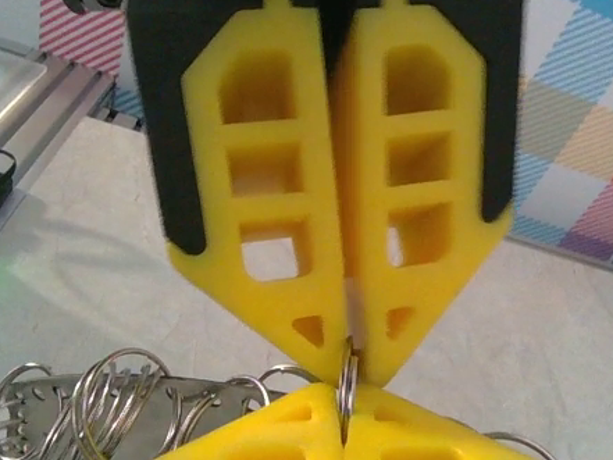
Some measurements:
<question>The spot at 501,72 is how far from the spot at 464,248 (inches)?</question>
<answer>1.1 in</answer>
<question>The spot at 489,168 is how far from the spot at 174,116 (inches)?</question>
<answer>1.9 in</answer>
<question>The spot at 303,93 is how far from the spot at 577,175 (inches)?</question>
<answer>27.3 in</answer>
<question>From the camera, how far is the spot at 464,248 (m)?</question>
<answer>0.086 m</answer>
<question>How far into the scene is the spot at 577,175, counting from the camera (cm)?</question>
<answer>67.5 cm</answer>
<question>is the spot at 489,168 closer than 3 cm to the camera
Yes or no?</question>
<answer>no</answer>
